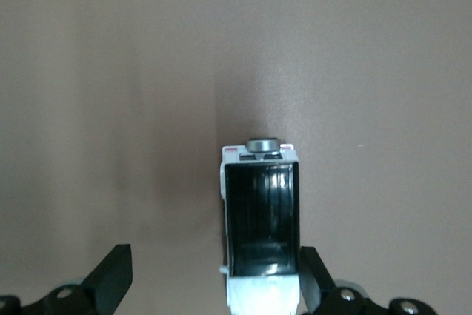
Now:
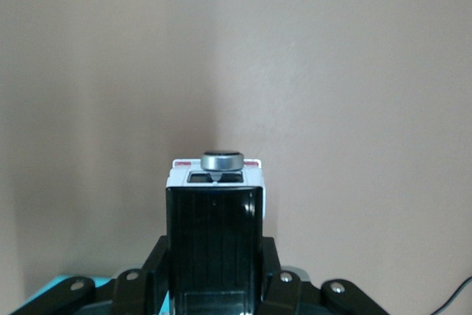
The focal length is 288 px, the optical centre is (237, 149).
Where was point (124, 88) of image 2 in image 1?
[97, 223]
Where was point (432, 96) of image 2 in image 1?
out of view
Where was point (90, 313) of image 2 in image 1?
on the gripper
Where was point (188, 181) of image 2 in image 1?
moved
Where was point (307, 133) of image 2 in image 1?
[383, 283]
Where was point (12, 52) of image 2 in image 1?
out of view
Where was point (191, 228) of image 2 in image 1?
moved
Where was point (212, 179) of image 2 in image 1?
moved
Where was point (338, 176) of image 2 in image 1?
out of view
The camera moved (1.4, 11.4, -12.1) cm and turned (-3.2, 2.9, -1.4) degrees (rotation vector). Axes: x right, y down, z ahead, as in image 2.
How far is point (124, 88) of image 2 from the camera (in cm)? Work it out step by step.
In image 1: (97, 223)
Lens distortion: small
With the camera's turn undone = (97, 223) rotated by (3.2, -2.9, 1.4) degrees = (79, 204)
Disparity in y = 204 − 88 = 116 px
Pixels from centre = 204 − 149 = 55 px
Depth = (focal length × move down − pixels from centre × move ahead) ÷ disparity = (288 × 11.4 − 55 × (-12.1)) ÷ 116 = (3283.2 − (-665.5)) ÷ 116 = 3948.7 ÷ 116 = 34.0 cm
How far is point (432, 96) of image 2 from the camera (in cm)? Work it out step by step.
In image 1: out of view, so can't triangulate
Estimated depth ≈ 35.3 cm
